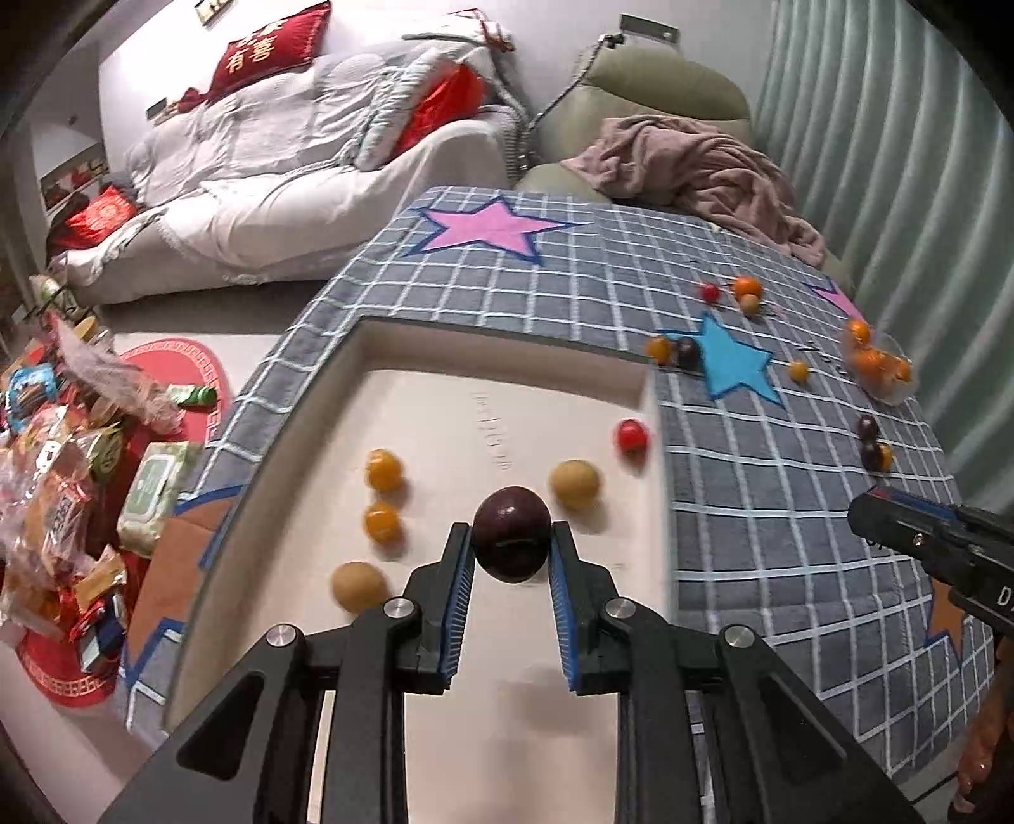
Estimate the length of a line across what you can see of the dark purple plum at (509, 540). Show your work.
Actual span ≈ 3.0 cm
Edges: (500, 580), (523, 487)
Span in the image = √((523 − 500)² + (580 − 487)²) = 96 px
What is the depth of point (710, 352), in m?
0.318
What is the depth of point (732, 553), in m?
0.199
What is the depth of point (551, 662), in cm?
15.8
